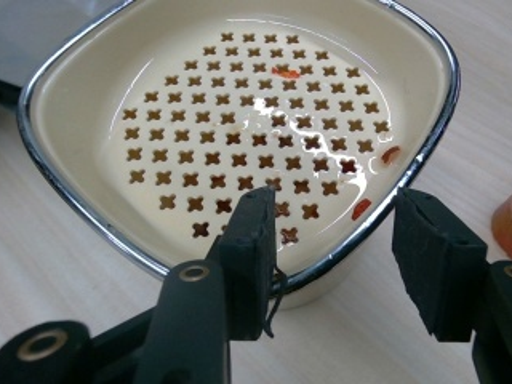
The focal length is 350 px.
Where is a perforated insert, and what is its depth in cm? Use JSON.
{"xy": [247, 127], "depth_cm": 19.9}
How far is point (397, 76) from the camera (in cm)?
20.1
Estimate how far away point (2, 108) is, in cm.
28.9
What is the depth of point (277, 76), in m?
0.212
